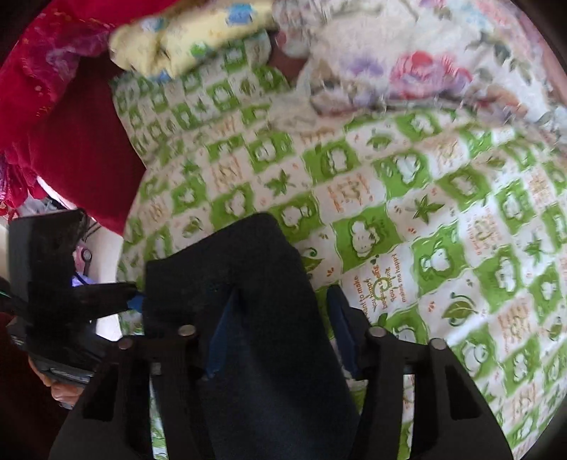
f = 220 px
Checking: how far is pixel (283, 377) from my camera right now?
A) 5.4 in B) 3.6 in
B
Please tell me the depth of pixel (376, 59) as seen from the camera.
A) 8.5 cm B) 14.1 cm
B
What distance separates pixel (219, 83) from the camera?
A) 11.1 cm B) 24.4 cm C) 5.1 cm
B
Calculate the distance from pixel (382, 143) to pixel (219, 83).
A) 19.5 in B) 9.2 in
B
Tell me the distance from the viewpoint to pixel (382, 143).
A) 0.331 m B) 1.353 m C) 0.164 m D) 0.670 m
C
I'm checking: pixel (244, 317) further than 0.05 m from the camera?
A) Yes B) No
A
